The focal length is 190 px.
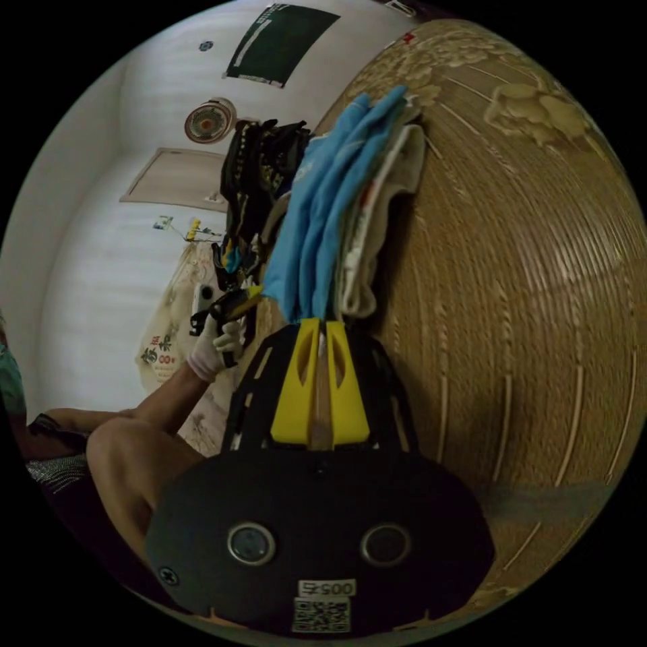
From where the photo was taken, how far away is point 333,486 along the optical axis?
0.138ft

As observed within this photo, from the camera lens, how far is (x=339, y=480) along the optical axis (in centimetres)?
4.3

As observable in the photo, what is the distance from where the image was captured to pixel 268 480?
4.3 centimetres
